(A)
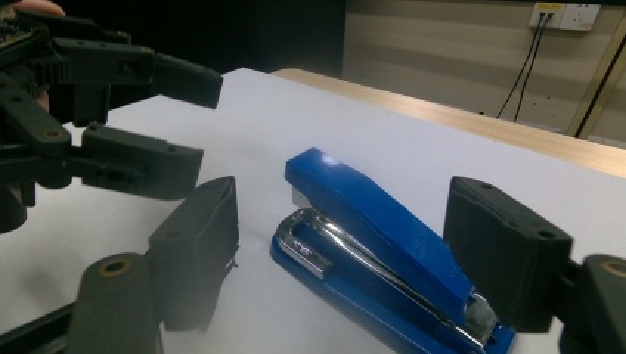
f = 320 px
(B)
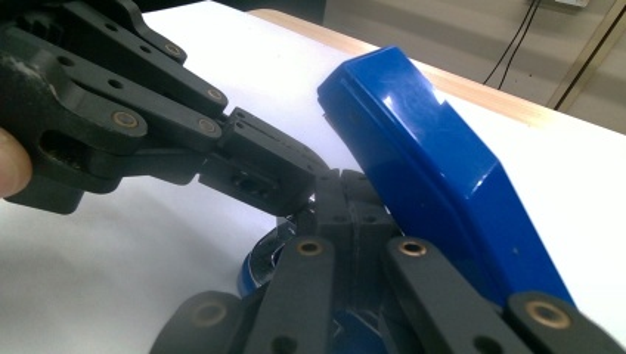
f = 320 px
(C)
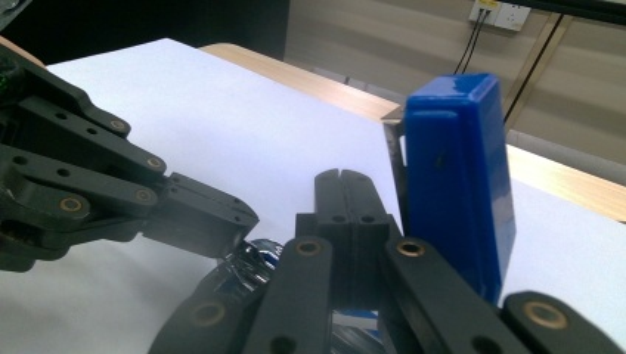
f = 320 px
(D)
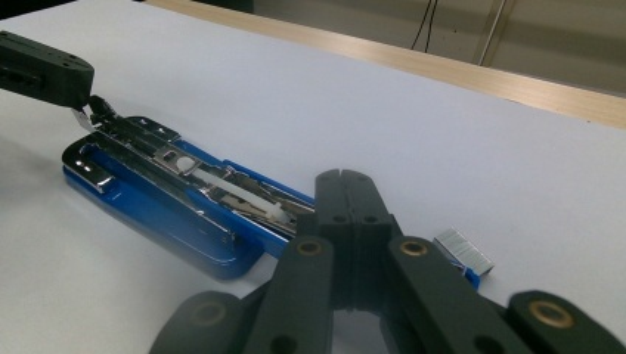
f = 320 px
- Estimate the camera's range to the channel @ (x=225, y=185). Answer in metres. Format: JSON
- {"answer_m": 0.137}
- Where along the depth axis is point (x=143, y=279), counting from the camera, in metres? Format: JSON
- {"answer_m": 0.140}
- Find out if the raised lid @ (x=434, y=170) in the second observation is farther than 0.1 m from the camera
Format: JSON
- {"answer": false}
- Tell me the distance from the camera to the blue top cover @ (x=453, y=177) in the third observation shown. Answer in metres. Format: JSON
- {"answer_m": 0.067}
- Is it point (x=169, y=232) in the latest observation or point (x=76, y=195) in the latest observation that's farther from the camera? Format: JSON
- {"answer": "point (x=76, y=195) in the latest observation"}
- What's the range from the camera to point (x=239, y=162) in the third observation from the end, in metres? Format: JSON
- {"answer_m": 0.100}
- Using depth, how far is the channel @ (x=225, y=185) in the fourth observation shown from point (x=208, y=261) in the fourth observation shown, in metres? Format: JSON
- {"answer_m": 0.034}
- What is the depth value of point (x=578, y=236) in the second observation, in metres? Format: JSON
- {"answer_m": 0.163}
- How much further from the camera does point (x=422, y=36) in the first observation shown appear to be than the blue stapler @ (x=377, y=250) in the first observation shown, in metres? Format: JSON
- {"answer_m": 1.168}
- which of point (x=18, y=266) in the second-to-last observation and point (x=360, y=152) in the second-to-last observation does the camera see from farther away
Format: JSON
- {"answer": "point (x=360, y=152) in the second-to-last observation"}
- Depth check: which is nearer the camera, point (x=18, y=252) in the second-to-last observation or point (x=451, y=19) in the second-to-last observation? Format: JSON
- {"answer": "point (x=18, y=252) in the second-to-last observation"}
